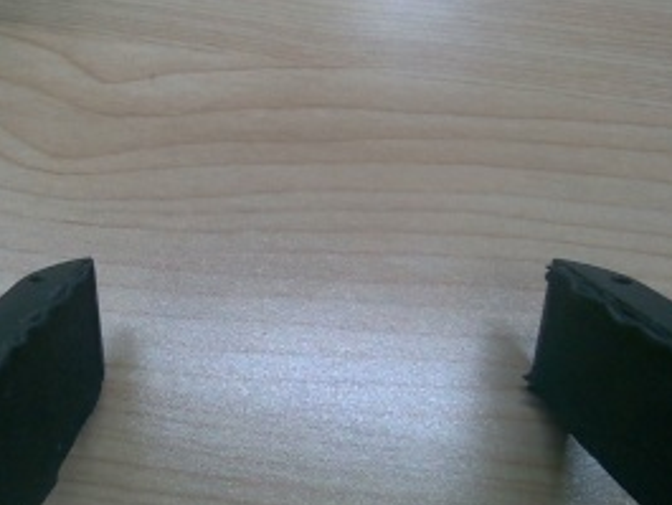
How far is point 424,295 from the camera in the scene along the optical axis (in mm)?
114

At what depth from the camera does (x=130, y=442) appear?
0.093m

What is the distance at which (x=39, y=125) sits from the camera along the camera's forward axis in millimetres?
125

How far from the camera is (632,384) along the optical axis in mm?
74

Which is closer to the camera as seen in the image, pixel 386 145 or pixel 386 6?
pixel 386 145

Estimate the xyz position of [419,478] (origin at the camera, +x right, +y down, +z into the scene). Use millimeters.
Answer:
(14, 39, 97)

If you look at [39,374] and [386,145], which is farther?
[386,145]

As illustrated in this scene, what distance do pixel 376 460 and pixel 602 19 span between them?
5.32 inches

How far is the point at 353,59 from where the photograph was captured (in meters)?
0.145

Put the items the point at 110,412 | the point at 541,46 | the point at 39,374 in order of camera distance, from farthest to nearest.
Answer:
the point at 541,46 → the point at 110,412 → the point at 39,374

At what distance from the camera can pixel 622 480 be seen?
76 millimetres

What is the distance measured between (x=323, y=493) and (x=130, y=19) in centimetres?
12.9

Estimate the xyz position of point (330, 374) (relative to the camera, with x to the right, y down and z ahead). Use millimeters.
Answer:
(-1, 23, 104)

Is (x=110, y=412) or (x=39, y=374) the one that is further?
(x=110, y=412)

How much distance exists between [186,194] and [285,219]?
0.075ft

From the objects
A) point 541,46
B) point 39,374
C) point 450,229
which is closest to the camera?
point 39,374

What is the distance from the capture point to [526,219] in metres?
0.126

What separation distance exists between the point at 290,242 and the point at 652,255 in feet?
0.252

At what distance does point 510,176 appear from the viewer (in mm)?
131

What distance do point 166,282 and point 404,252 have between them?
0.163 feet

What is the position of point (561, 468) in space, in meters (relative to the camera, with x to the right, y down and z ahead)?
(0.039, 0.038, 0.101)

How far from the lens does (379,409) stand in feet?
0.334

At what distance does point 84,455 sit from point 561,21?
0.159 metres
